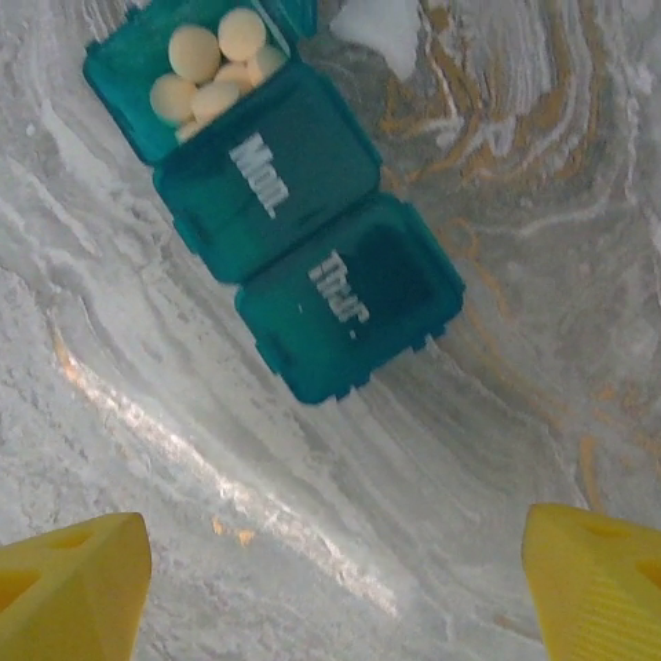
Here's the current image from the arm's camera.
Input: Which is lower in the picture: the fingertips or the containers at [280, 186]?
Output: The fingertips
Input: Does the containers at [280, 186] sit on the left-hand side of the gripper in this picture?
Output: Yes
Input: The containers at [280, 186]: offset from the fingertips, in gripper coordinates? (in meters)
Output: Left: 0.010 m, up: 0.053 m and forward: 0.035 m
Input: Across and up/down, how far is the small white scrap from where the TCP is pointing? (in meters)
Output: Right: 0.010 m and up: 0.082 m
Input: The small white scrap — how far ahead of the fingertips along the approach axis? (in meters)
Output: 0.069 m
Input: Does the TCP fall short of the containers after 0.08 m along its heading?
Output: No
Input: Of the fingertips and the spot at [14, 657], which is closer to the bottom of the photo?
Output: The spot at [14, 657]
